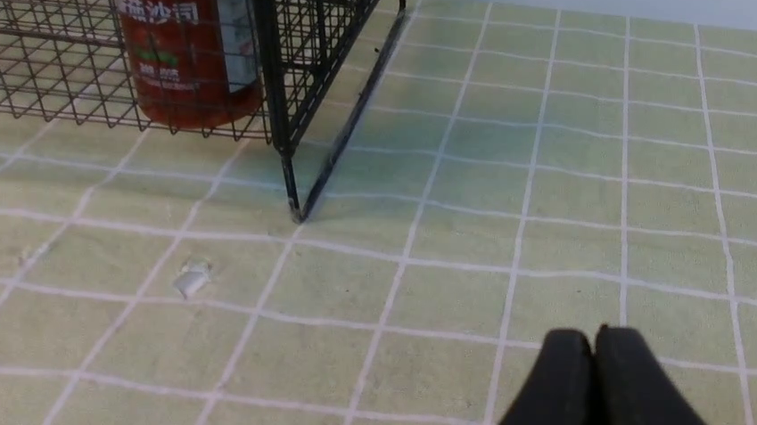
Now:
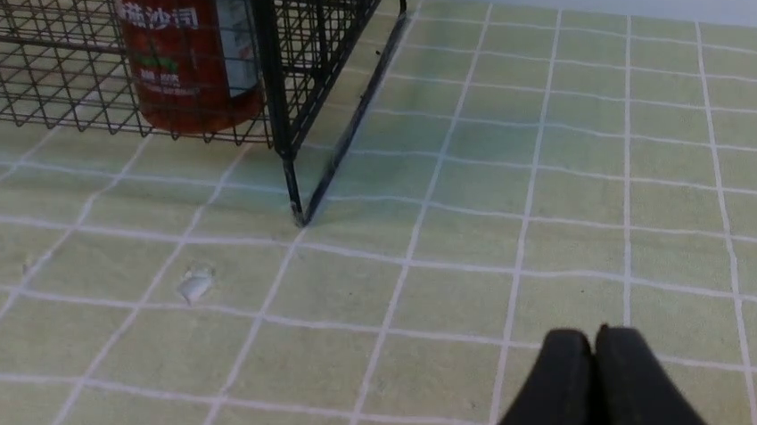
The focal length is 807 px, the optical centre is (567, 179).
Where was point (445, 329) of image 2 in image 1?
[441, 327]
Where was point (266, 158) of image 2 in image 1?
[264, 153]
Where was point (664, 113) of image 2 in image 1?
[662, 115]
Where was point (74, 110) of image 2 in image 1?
[72, 102]
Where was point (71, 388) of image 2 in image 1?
[66, 381]
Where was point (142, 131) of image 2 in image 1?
[140, 125]
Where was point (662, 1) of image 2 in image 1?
[662, 3]
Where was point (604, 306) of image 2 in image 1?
[601, 306]
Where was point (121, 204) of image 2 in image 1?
[118, 198]
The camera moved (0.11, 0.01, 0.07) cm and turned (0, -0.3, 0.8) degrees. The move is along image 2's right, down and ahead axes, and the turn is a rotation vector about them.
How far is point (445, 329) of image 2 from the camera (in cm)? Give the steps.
In image 1: (441, 327)
Lens distortion: small
Without the rotation = (441, 327) rotated by (0, 0.3, -0.8) degrees = (447, 329)
Disparity in x = 447 - 445 = 2 px, too small to triangulate
Estimated depth ≈ 33.1 cm
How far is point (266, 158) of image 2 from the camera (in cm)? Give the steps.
In image 1: (264, 153)
Lens distortion: small
Without the rotation = (264, 153) rotated by (0, 0.3, -0.8) degrees = (268, 157)
Disparity in x = 268 - 266 = 2 px, too small to triangulate
Estimated depth ≈ 41.4 cm
